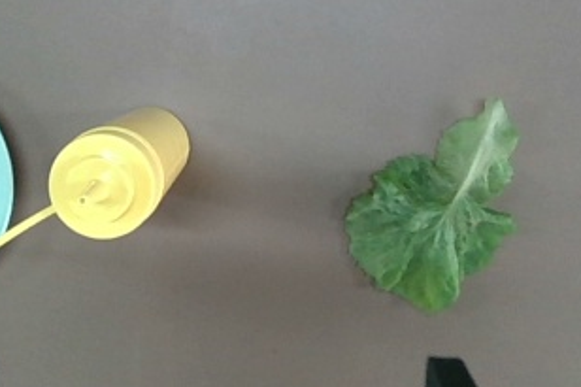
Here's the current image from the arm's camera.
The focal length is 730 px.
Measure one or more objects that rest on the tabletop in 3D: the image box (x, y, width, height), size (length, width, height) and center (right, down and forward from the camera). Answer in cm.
yellow squeeze bottle: [49, 108, 142, 132], [6.4, 5.8, 17.6], [-10.3, -2.3, 48.8] cm
green lettuce leaf: [345, 100, 174, 211], [15.7, 11.4, 2.0], [12.3, 1.4, 58.1] cm

